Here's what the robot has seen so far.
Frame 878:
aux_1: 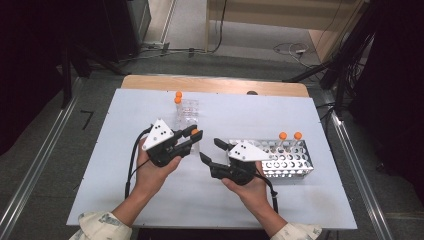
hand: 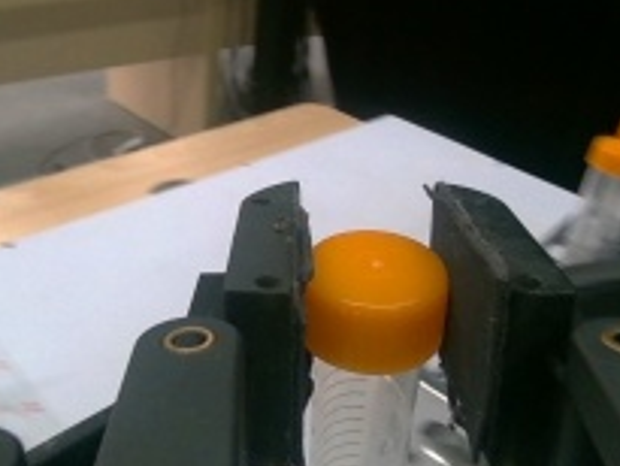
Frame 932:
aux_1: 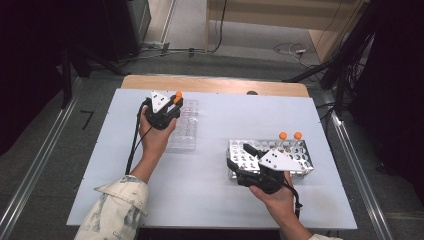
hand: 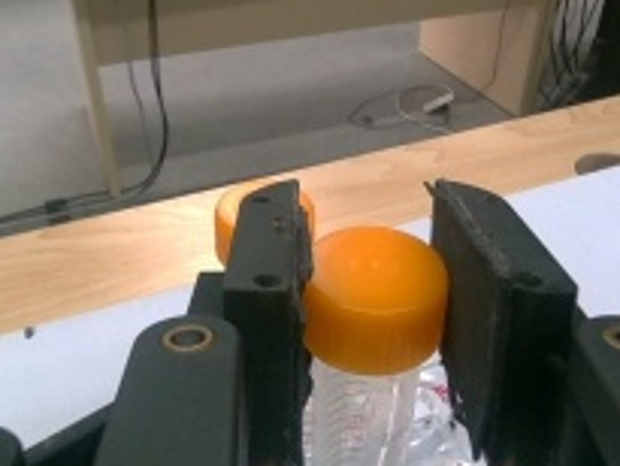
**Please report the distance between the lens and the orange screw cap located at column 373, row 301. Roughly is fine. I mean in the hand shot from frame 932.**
0.1 m

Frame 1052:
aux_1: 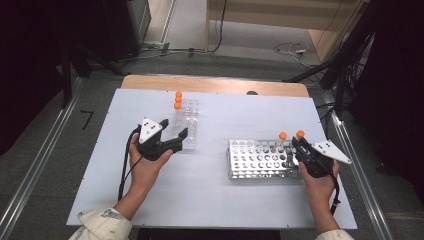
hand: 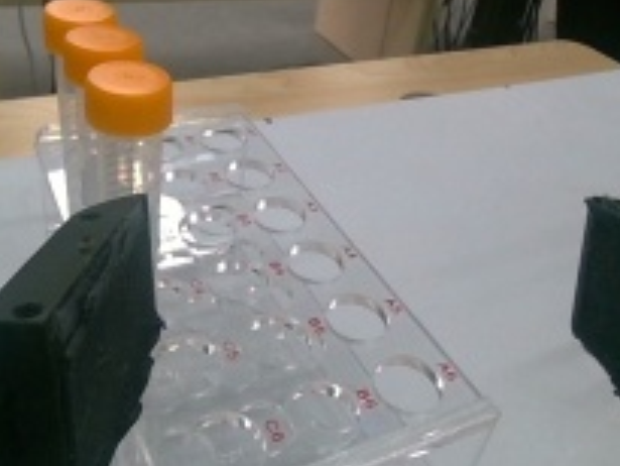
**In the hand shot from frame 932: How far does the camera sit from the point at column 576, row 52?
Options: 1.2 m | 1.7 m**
1.7 m

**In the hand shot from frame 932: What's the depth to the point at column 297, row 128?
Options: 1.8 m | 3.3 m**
1.8 m

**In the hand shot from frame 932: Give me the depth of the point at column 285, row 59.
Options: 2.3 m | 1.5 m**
2.3 m

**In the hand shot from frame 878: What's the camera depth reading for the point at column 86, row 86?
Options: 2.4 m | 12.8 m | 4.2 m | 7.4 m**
2.4 m

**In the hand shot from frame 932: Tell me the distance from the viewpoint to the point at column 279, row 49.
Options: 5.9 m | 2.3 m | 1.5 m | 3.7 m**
2.3 m

